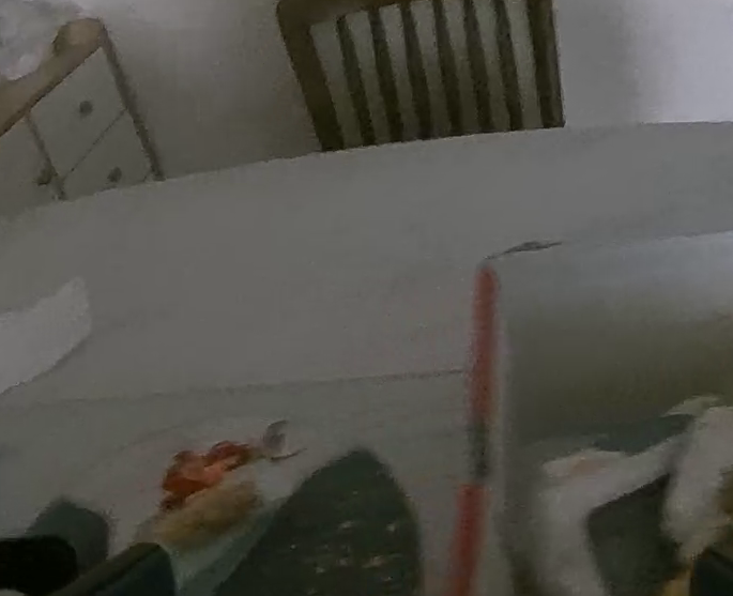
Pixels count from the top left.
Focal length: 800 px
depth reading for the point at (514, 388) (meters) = 0.37
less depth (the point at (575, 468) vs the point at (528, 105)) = point at (575, 468)
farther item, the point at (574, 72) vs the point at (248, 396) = point at (574, 72)
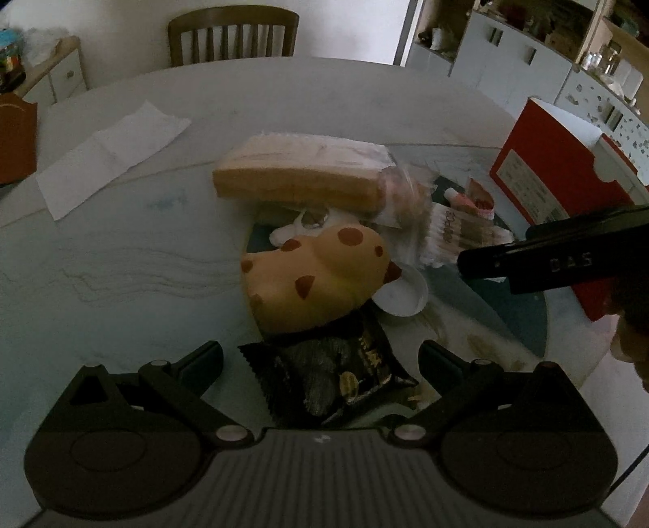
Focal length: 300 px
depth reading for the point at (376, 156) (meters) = 0.20
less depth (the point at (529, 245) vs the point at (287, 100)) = point at (529, 245)
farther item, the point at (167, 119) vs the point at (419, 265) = point at (167, 119)
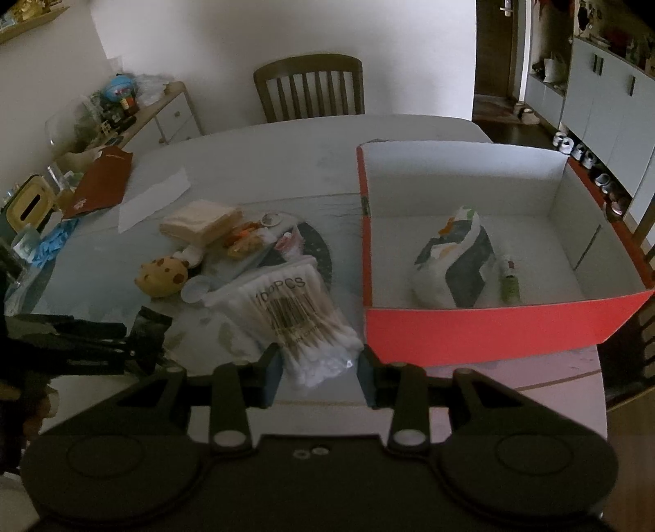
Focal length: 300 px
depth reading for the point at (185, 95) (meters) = 1.09
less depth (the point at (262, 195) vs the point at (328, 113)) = point at (262, 195)
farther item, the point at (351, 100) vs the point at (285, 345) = point at (351, 100)
